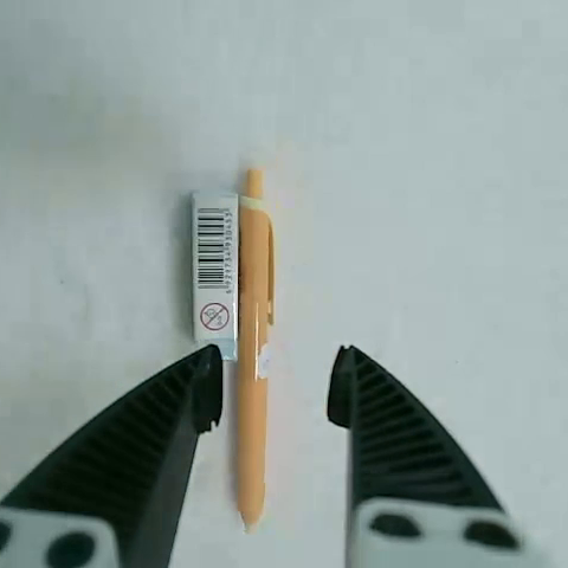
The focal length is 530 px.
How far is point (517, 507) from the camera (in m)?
0.236
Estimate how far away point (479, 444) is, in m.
0.227
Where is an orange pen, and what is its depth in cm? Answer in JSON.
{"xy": [257, 255], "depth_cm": 19.5}
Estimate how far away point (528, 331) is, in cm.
21.5
